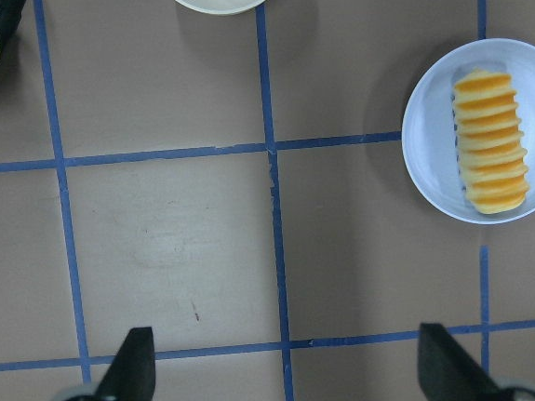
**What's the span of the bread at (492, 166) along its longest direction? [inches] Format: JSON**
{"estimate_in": 6.0}

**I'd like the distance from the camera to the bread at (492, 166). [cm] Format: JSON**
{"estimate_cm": 45.1}

